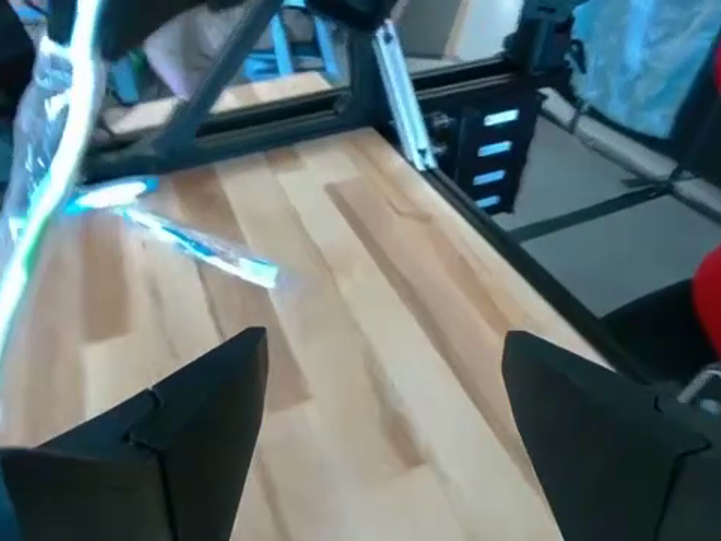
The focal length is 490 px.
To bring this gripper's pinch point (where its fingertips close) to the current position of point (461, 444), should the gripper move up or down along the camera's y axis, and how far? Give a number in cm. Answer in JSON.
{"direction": "down", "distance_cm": 7.8}

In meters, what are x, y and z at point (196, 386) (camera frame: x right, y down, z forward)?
(-0.026, 0.018, 0.075)

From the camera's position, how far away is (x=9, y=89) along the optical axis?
1.246ft

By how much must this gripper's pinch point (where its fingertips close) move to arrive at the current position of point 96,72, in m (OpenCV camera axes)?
(-0.082, -0.077, 0.026)

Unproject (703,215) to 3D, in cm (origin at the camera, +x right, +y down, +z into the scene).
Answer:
(122.9, -19.7, 177.7)

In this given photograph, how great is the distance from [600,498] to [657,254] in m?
1.806

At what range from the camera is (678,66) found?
6.015 ft

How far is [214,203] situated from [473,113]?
329 millimetres

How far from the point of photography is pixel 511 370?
10.5cm

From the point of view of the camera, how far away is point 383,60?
0.482 metres

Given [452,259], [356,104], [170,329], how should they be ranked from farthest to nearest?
1. [356,104]
2. [452,259]
3. [170,329]

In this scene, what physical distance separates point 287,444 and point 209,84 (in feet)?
1.110

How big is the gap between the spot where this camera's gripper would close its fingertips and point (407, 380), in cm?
20.4

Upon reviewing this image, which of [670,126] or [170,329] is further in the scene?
[670,126]

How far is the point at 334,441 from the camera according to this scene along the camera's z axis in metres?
0.276

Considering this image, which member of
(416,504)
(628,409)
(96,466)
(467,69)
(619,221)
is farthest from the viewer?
(619,221)

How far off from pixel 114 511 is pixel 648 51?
2359mm

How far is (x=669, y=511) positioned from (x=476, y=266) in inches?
12.82

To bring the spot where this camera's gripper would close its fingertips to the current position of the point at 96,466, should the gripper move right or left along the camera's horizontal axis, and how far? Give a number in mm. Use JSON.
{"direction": "left", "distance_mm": 31}

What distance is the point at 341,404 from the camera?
0.961ft

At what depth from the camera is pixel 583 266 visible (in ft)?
5.165

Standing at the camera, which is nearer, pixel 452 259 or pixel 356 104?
pixel 452 259

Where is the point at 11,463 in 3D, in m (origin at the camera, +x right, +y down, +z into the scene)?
(-0.026, 0.014, 0.035)

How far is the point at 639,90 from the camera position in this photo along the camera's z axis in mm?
1996

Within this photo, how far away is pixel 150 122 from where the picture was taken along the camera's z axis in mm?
520
